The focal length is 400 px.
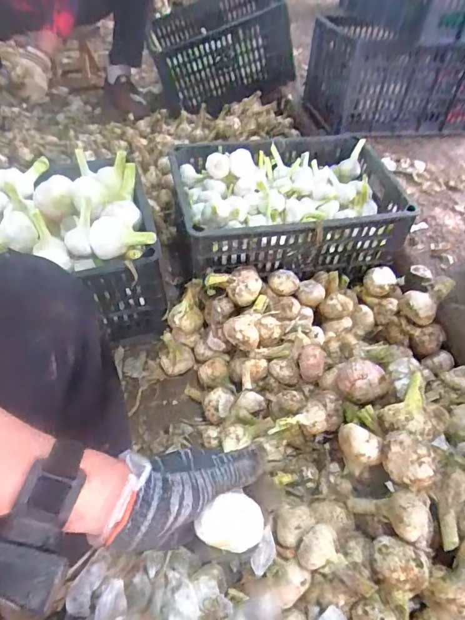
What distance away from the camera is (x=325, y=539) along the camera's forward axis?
0.461 m

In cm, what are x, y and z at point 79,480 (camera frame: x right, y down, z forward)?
(-10.4, 11.5, 27.2)

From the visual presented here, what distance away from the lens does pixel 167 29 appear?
144.5 cm

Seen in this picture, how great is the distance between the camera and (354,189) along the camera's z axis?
2.729 feet

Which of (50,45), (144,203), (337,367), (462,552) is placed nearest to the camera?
(462,552)

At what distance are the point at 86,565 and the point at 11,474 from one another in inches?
13.33

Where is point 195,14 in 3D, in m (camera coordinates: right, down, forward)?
(-0.127, -1.012, 1.370)

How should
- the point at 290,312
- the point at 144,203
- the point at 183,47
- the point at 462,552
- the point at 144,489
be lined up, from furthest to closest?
the point at 183,47
the point at 144,203
the point at 290,312
the point at 462,552
the point at 144,489

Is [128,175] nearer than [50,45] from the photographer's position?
Yes

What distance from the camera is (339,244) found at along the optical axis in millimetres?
776

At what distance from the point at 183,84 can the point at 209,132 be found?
0.984 feet

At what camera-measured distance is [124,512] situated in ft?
0.910

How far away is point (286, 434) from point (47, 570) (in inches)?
14.68

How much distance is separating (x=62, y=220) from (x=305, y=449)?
0.534 metres

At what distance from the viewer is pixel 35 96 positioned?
1299 mm

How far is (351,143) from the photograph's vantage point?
2.984 ft

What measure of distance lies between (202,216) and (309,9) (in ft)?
6.245

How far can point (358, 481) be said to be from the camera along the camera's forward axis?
54.2cm

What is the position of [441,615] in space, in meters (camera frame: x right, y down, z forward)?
(0.229, 0.335, 0.438)

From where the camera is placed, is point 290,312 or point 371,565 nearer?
point 371,565

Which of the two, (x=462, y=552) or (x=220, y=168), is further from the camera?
(x=220, y=168)

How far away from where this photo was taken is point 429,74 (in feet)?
3.323

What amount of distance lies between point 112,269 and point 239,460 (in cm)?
39.5
